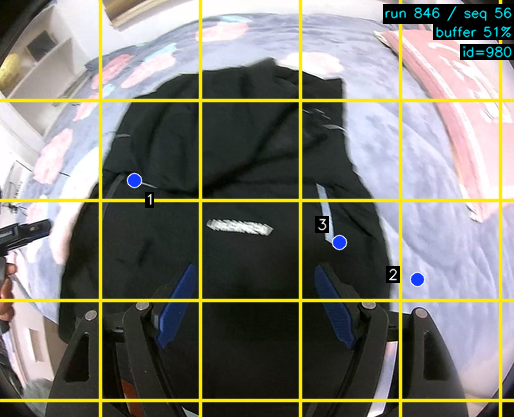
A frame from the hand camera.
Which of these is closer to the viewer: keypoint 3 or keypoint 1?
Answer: keypoint 3
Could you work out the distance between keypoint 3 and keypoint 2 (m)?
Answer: 0.130 m
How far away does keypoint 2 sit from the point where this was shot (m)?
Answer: 0.180 m
